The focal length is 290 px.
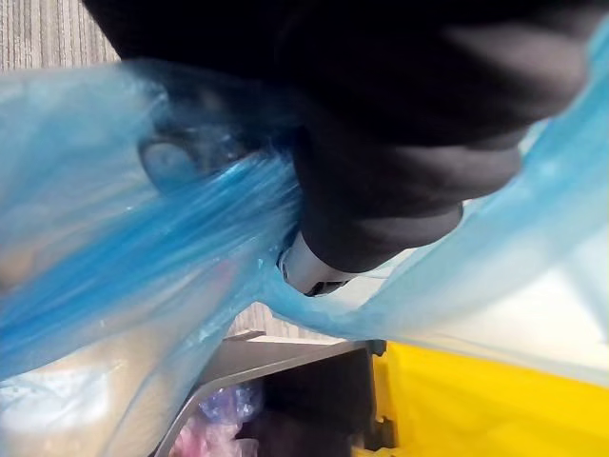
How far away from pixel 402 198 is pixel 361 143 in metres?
0.02

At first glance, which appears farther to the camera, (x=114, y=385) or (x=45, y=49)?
(x=45, y=49)

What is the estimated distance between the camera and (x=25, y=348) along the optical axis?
14.6 centimetres

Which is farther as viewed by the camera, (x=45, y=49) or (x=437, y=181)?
(x=45, y=49)

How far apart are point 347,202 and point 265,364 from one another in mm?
250

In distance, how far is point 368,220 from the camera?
0.264 feet

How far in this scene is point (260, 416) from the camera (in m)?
0.51

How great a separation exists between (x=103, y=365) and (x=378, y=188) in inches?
7.95

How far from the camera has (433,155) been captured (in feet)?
0.21

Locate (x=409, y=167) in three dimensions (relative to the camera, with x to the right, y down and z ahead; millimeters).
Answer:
(22, -16, 65)

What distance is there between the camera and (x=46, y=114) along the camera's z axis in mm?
157

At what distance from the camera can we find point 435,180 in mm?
69

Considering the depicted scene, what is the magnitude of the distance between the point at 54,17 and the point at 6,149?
565 mm

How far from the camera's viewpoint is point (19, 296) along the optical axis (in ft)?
0.49

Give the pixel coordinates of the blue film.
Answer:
[115,258]

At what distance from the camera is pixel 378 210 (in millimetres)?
76

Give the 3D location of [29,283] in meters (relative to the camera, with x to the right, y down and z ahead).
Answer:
(-0.164, 0.027, 0.166)

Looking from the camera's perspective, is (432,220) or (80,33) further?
(80,33)
